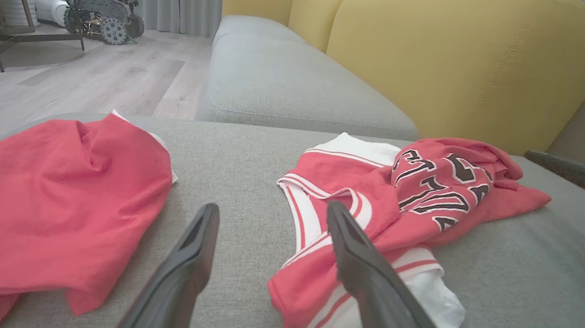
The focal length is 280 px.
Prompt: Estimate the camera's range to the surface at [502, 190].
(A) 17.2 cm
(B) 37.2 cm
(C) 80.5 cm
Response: B

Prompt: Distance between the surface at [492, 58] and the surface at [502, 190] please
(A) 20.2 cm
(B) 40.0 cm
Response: B

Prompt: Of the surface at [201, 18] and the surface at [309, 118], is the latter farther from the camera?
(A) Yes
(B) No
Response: B

